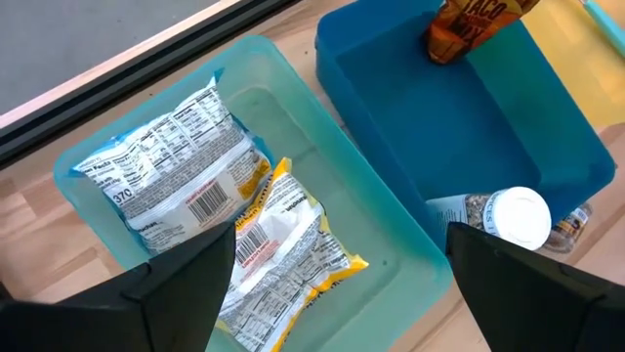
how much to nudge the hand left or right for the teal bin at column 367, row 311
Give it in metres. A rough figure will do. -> 0.04 m right.
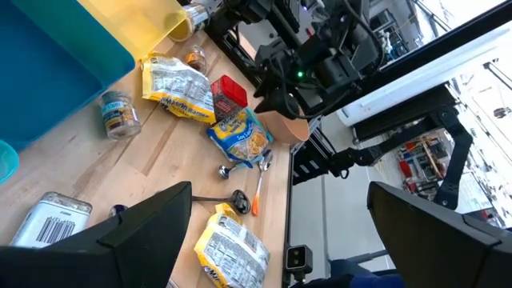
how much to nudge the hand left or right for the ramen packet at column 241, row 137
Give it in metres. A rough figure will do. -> 0.04 m left.
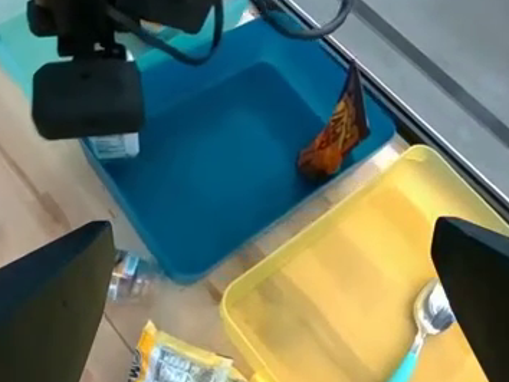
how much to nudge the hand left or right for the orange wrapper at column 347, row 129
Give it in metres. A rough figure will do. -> 0.08 m right.
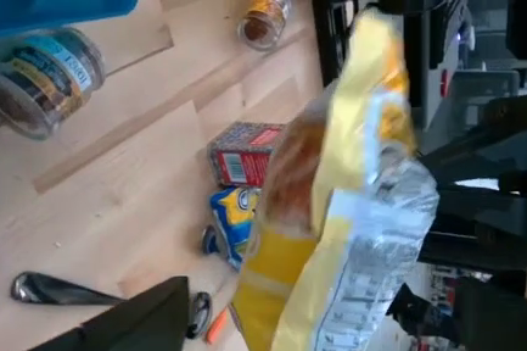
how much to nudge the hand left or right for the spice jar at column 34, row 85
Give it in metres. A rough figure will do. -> 0.13 m left.
